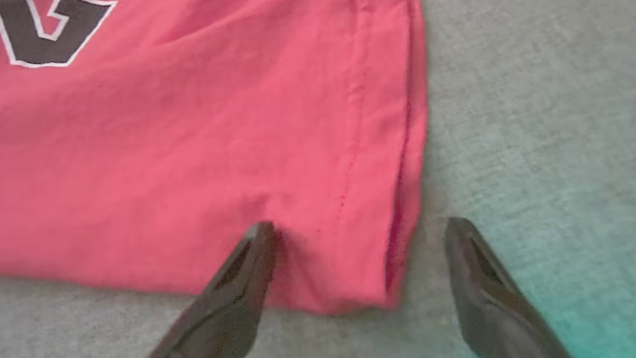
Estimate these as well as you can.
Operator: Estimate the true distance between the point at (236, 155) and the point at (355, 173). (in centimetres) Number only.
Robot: 4.1
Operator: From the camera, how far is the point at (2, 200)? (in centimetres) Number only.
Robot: 15.4
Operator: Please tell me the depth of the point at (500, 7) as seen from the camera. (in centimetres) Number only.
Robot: 13.4
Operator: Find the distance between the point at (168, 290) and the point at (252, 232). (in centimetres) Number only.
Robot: 3.5
